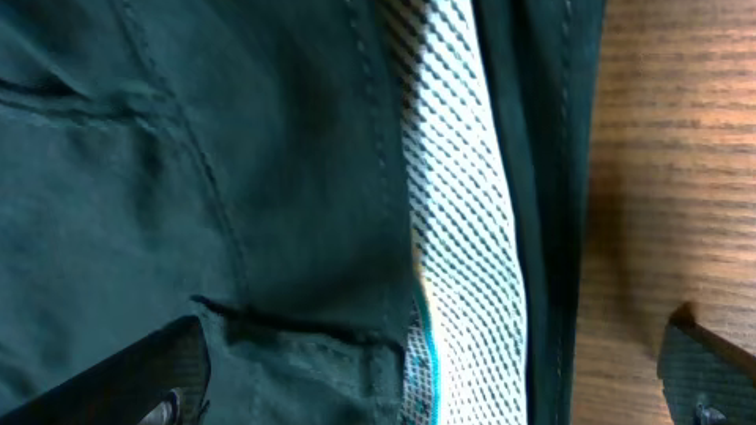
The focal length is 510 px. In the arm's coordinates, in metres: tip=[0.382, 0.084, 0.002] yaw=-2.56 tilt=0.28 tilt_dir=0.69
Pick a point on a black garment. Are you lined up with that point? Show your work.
Black garment: pixel (175, 169)
Spot straight below the gripper: (454, 318)
Gap right in the image ≈ -0.063 m
Gap up in the image ≈ 0.023 m
Image right, in the arm's axes = (cos(yaw), sin(yaw)) = (cos(-2.56), sin(-2.56)) = (-0.836, -0.549)
Image up, in the arm's axes = (-sin(yaw), cos(yaw)) = (0.549, -0.836)
Move = gap right · image right + gap up · image up = -0.063 · (-0.836, -0.549) + 0.023 · (0.549, -0.836) = (0.065, 0.015) m
Goal = tip + move = (0.382, 0.084) + (0.065, 0.015) = (0.447, 0.099) m
Distance to move = √(0.065² + 0.015²) = 0.067 m
Lined up (within 0.02 m)? 0.067 ≥ 0.02, so no
